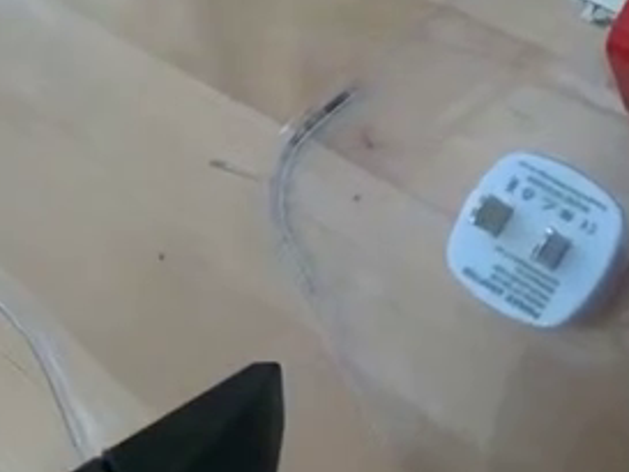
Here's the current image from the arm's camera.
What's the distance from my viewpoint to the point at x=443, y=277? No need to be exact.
186 millimetres
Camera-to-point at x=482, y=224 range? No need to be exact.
142 millimetres
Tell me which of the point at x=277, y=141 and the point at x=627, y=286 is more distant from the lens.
the point at x=277, y=141
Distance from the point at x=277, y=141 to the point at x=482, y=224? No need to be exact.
88 millimetres
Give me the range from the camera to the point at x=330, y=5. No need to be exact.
212 millimetres
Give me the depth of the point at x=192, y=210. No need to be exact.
227 millimetres
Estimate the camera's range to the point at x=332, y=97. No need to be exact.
208 millimetres
